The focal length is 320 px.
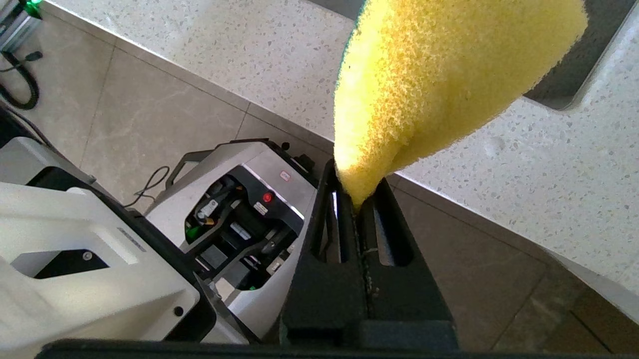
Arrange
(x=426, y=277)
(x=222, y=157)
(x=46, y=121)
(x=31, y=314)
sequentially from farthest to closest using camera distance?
1. (x=46, y=121)
2. (x=222, y=157)
3. (x=31, y=314)
4. (x=426, y=277)

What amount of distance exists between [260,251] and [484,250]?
810 millimetres

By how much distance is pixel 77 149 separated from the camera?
4.927ft

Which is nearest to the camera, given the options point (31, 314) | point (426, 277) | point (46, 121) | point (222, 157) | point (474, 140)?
point (426, 277)

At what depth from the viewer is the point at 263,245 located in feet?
3.585

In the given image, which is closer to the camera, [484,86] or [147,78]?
[484,86]

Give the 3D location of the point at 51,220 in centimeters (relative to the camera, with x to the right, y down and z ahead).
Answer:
(-24.6, 3.6, 29.2)

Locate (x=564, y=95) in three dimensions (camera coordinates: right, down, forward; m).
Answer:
(0.217, -0.076, 0.281)

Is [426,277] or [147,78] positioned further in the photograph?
[147,78]

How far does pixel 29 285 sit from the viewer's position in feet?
0.650

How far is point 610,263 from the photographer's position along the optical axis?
27.0 cm

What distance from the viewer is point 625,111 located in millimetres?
251

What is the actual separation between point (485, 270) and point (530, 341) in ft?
1.030

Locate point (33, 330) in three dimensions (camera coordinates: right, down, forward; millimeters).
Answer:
(-155, 81, 173)

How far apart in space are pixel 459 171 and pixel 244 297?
100.3 cm

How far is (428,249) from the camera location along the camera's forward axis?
3.963 ft

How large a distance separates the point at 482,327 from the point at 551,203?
3.784ft

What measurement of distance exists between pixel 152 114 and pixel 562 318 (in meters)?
1.781

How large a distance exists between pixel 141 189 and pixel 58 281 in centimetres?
138.7

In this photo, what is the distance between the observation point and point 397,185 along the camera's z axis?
1202mm

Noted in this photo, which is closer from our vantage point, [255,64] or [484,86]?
[484,86]

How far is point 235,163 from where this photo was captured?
102.7 cm

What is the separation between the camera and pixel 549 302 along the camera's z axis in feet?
3.725
